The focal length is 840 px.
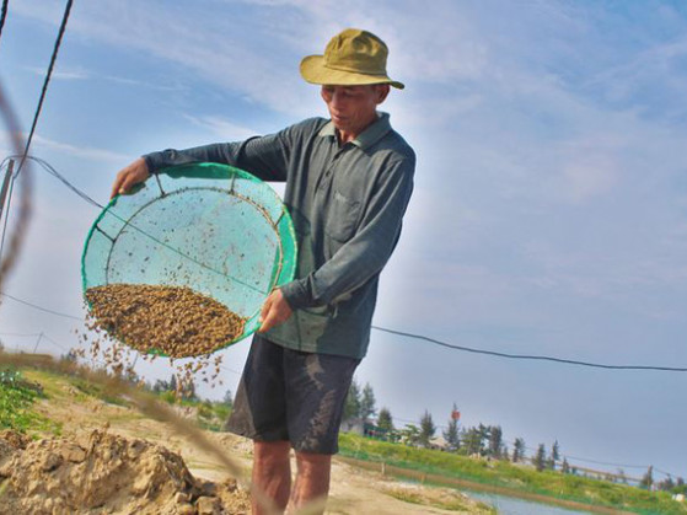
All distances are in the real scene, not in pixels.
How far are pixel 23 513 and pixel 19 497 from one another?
8cm

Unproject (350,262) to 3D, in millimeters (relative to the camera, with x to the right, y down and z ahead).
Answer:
(22, 15, 2511)

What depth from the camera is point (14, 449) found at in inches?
138

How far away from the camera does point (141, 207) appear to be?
3.04 m

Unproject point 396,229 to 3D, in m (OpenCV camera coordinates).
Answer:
(0.17, -0.09, 2.66)

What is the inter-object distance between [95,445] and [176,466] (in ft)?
1.13

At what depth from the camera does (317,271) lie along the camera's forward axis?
249cm

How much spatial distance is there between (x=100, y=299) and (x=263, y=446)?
76 cm

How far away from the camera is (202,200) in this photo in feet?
10.0

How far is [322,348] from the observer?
8.66ft

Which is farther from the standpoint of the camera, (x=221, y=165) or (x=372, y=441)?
(x=372, y=441)

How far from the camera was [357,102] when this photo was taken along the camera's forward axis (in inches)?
104

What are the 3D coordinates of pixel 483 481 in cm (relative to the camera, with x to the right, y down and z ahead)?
(258, 412, 1560)

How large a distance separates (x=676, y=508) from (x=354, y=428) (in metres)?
17.0

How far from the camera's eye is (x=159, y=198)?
3.04 metres

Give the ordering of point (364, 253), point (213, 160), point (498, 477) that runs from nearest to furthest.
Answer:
1. point (364, 253)
2. point (213, 160)
3. point (498, 477)

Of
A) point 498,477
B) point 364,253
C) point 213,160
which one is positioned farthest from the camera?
point 498,477

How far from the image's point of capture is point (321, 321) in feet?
8.72

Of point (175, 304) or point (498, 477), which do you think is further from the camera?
point (498, 477)

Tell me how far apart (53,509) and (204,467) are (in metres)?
2.18

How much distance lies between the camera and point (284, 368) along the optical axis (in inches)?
108

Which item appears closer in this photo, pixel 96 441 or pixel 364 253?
pixel 364 253

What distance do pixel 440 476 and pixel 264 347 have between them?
37.4 ft
